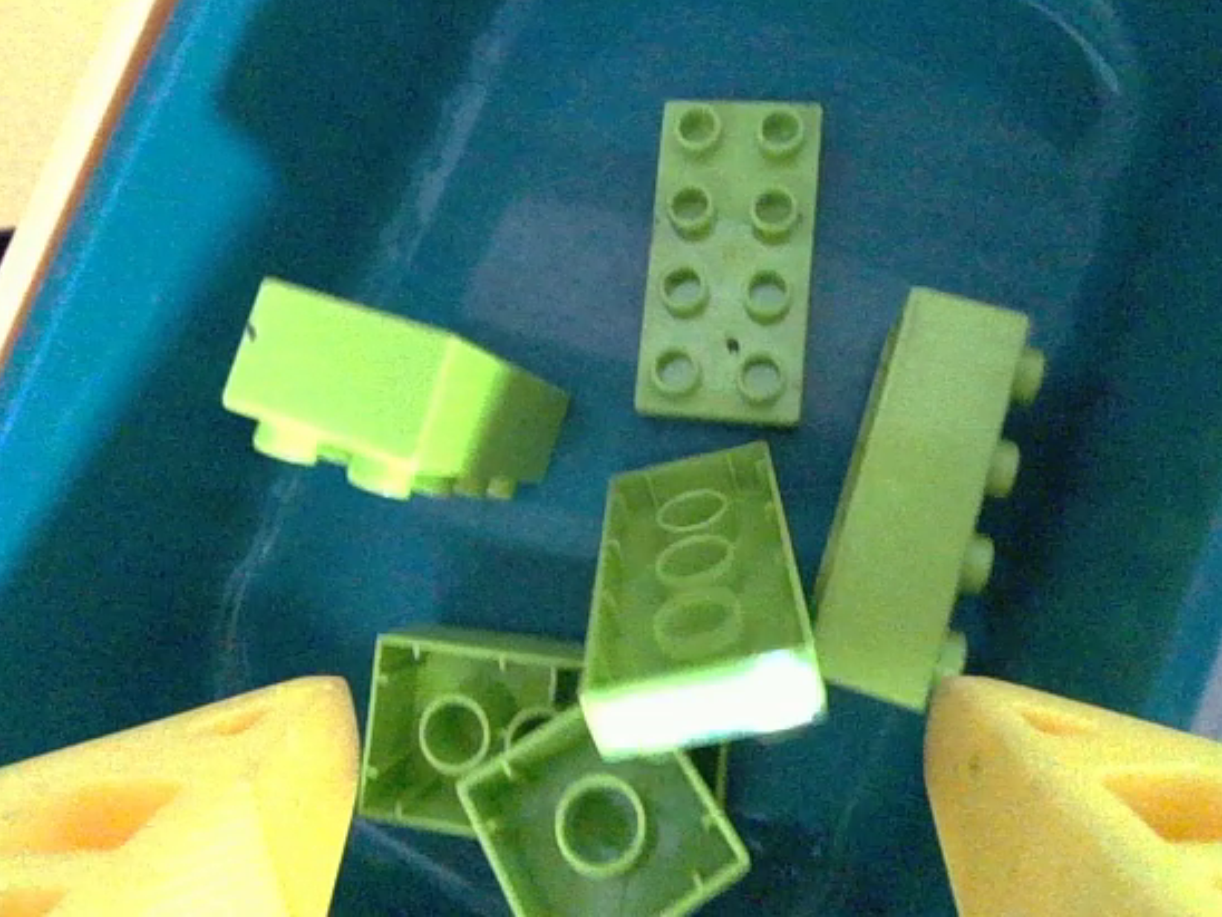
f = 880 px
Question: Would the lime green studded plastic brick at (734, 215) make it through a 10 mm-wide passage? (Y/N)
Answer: N

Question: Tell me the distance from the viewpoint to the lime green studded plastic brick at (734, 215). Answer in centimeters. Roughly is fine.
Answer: The lime green studded plastic brick at (734, 215) sits about 17 cm away.

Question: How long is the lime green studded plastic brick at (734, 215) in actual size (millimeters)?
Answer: 63 mm, roughly.

